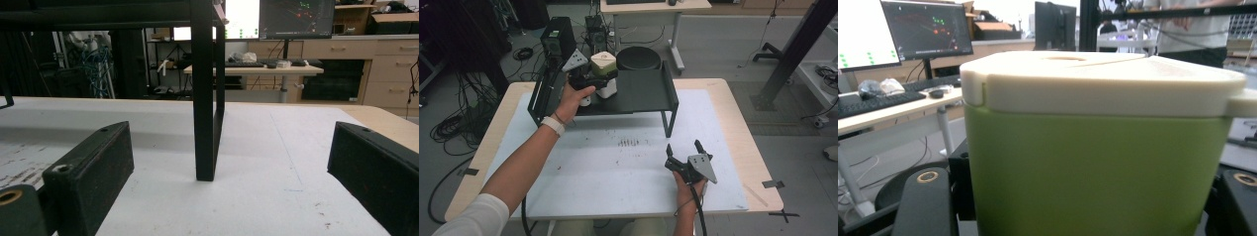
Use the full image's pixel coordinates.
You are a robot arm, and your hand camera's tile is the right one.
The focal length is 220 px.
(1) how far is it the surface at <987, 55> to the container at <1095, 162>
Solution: 2639 mm
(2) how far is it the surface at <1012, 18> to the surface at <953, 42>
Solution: 2014 mm
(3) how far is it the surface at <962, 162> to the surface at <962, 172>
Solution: 4 mm
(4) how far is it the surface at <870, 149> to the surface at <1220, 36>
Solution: 1961 mm
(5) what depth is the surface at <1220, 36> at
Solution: 1042 mm
